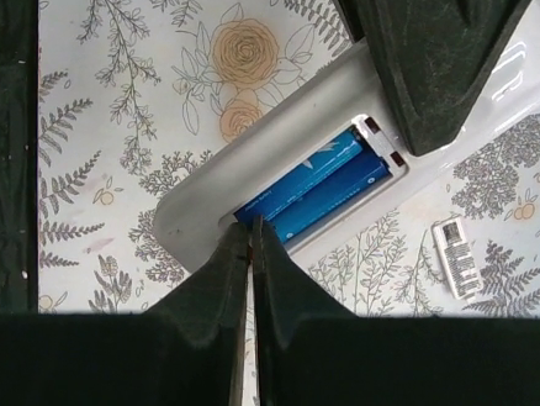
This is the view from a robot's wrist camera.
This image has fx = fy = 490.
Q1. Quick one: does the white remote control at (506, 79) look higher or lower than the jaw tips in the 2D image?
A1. The white remote control at (506, 79) is higher in the 2D image.

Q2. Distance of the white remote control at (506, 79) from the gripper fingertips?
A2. Something like 0.084 metres.

